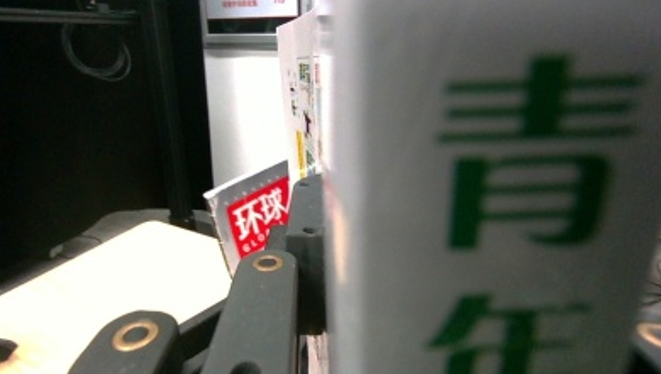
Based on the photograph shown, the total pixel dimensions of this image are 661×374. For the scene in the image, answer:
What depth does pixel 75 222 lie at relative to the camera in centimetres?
157.3

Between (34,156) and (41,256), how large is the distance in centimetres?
43.0

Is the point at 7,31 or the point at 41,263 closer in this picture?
the point at 7,31

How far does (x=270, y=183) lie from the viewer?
0.33m

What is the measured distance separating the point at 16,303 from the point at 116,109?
123.5cm

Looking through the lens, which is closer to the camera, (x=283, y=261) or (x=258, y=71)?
(x=283, y=261)

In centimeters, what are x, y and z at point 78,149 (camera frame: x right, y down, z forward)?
(-104.4, -15.5, 149.5)

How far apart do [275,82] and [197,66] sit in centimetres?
34.7

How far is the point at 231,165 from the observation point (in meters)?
1.99

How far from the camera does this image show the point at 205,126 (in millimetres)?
1660

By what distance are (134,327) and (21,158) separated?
1.67 m

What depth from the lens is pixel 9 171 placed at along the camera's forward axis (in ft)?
4.26

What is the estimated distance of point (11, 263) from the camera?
139.9 centimetres

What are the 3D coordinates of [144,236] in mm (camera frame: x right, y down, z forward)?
(-376, 100, 738)

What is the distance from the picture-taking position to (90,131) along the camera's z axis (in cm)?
151.2

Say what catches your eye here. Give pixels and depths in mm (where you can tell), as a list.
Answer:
- book [507, 181]
- red label [258, 214]: 314 mm

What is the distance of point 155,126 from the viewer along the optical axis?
68.82 inches

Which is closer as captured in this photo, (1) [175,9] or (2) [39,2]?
(2) [39,2]
